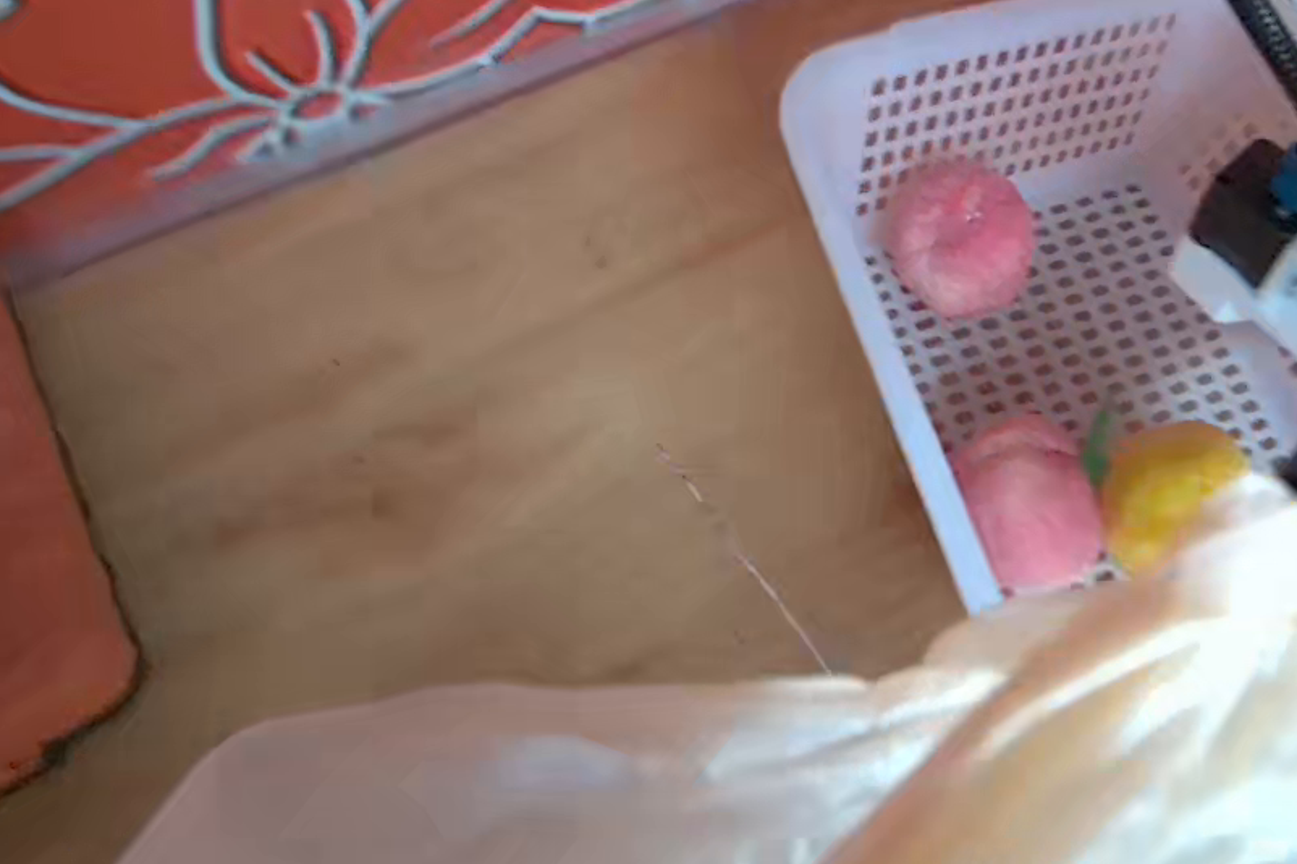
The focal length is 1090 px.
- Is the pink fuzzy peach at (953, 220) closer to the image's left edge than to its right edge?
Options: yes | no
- no
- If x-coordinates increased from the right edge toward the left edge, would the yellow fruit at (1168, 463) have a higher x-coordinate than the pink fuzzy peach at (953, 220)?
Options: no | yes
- no
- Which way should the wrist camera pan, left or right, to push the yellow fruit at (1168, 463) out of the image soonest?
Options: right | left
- left
